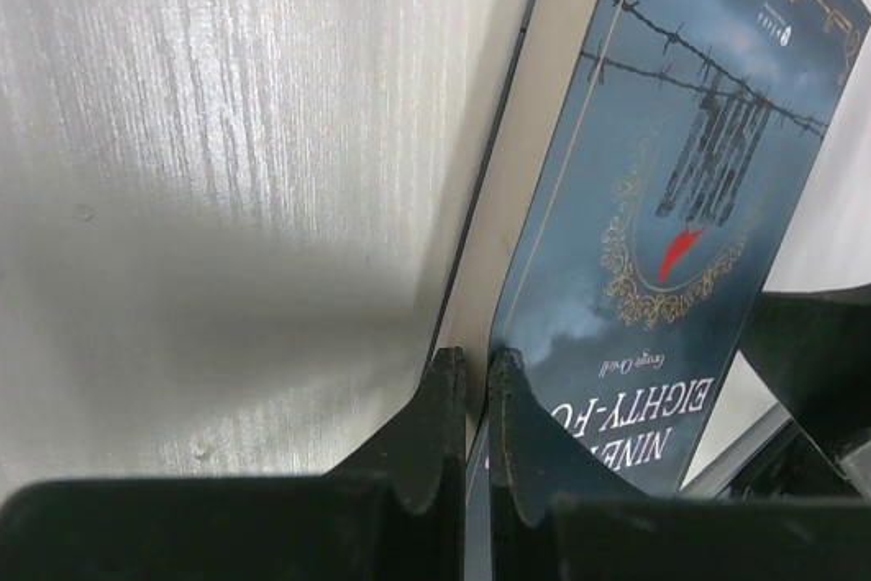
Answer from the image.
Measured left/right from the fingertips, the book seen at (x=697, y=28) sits 4.7 cm right.
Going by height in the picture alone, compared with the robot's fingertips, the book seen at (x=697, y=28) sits higher.
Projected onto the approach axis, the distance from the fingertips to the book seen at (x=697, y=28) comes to 4.9 cm.
